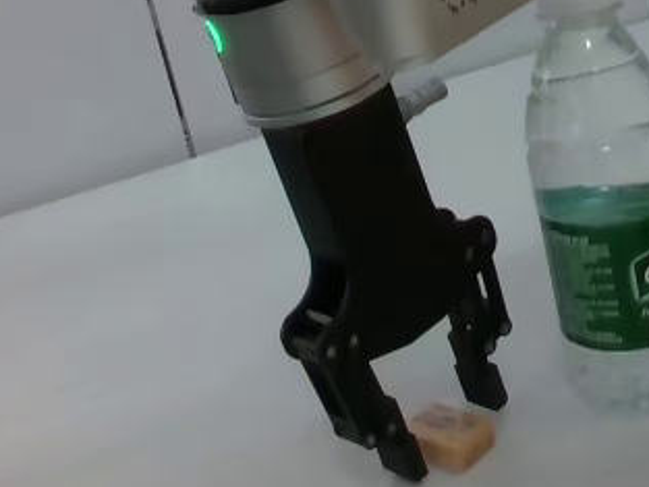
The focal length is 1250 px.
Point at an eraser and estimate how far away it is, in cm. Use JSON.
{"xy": [455, 440], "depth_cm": 47.7}
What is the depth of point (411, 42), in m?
0.367
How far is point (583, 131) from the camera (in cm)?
46.9
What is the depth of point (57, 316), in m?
0.693
